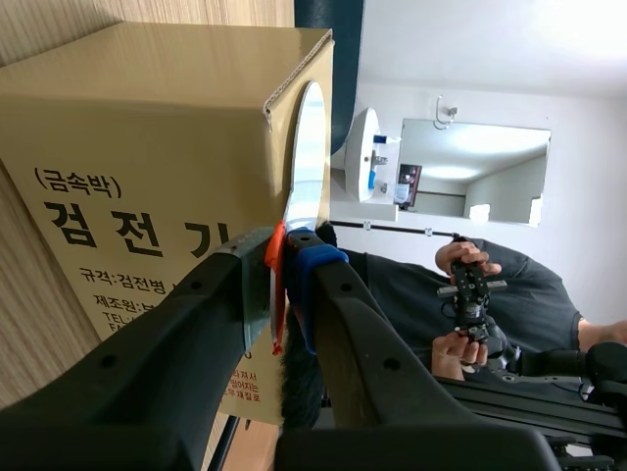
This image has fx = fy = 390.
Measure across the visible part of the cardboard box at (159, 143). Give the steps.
Real size: about 13.7 cm
Opposite edges: (33, 215), (333, 46)
Size in the image = sqrt((333 - 33)^2 + (215 - 46)^2) = 344 px
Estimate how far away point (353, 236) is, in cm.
243.0
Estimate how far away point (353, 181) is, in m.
2.305
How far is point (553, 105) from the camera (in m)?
2.288
